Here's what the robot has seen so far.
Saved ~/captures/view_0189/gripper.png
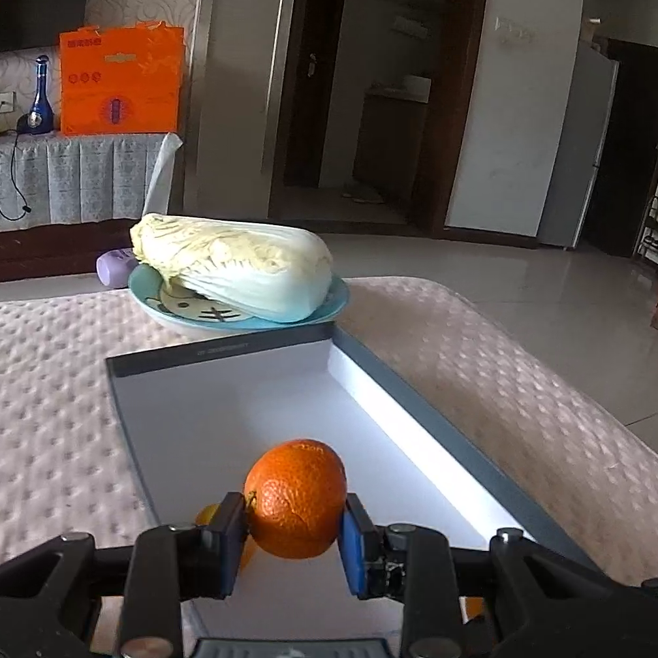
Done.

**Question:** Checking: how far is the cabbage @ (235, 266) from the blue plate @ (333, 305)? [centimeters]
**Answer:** ~9.5 cm

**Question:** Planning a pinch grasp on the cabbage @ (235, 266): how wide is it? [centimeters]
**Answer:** ~7.5 cm

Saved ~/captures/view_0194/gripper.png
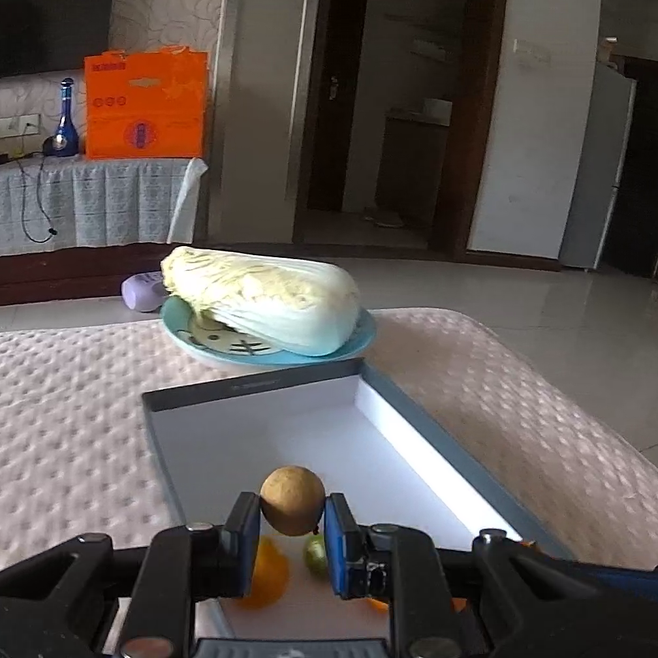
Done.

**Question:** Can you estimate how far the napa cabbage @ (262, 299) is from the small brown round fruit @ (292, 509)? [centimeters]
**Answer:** ~30.0 cm

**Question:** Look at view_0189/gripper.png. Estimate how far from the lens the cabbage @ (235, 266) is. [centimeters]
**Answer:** ~40.4 cm

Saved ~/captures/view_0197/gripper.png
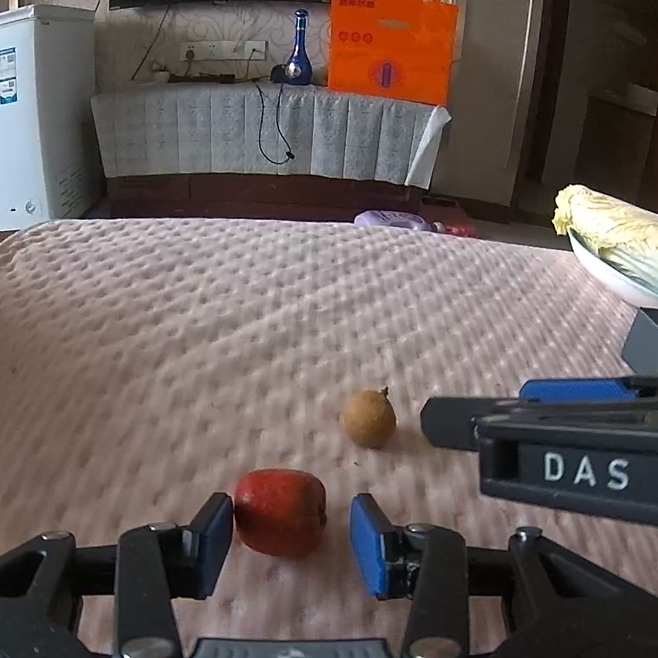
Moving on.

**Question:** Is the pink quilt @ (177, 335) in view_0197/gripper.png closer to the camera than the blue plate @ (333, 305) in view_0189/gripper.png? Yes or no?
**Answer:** yes

